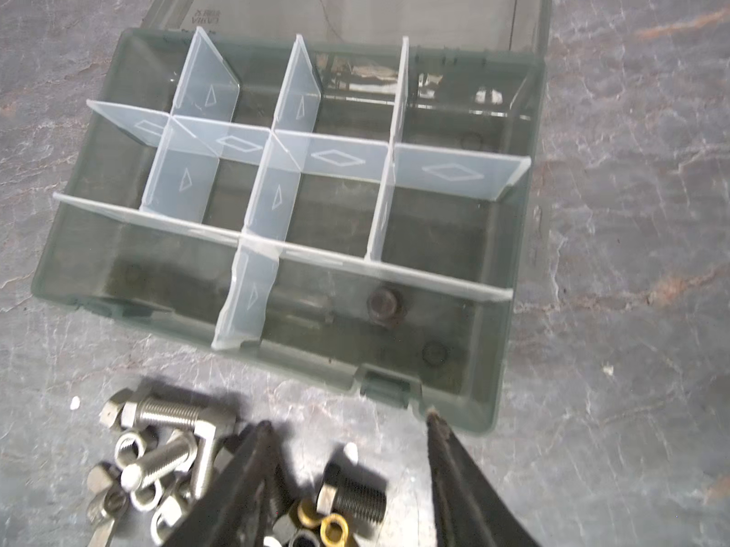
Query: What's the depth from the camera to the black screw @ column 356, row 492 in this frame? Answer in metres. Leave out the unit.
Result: 0.190
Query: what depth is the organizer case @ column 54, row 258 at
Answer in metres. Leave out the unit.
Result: 0.204
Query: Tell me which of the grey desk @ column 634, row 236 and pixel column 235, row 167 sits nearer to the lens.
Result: grey desk @ column 634, row 236
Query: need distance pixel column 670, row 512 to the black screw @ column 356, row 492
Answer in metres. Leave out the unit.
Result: 0.173
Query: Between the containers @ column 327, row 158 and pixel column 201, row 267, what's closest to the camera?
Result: containers @ column 327, row 158
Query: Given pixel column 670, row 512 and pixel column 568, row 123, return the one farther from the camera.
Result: pixel column 568, row 123
